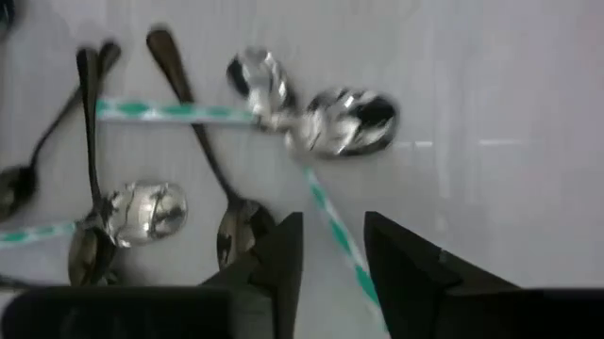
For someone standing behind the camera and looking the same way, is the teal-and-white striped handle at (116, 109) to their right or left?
left
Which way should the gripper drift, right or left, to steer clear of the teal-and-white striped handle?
right
